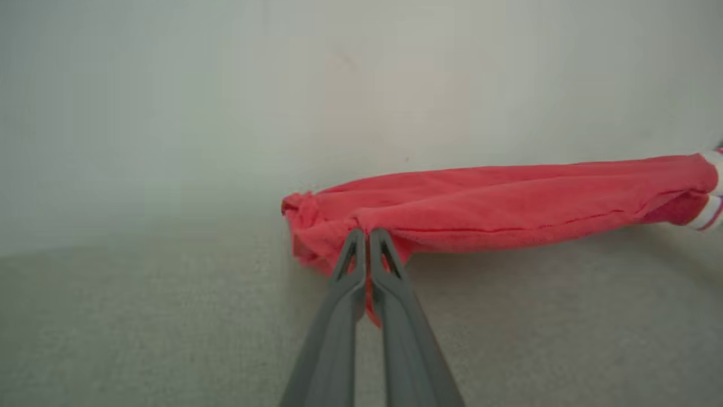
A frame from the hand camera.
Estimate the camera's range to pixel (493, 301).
17.8 centimetres
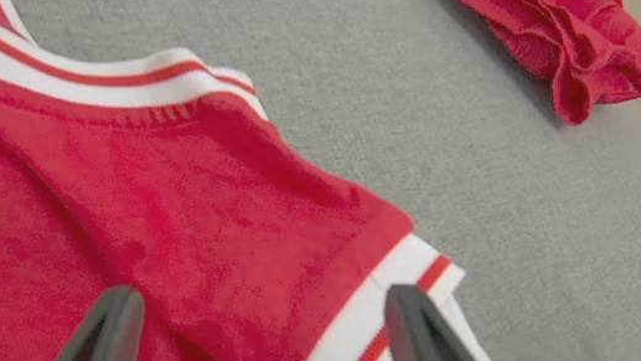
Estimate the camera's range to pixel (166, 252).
15.3 centimetres
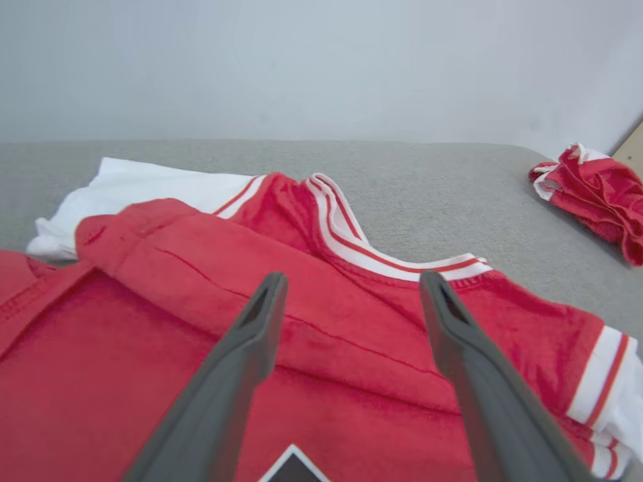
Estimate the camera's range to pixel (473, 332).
7.4 centimetres
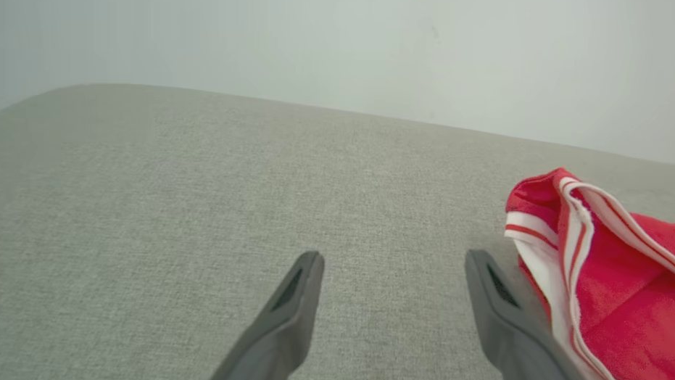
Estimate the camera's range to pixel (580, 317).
14.6 centimetres
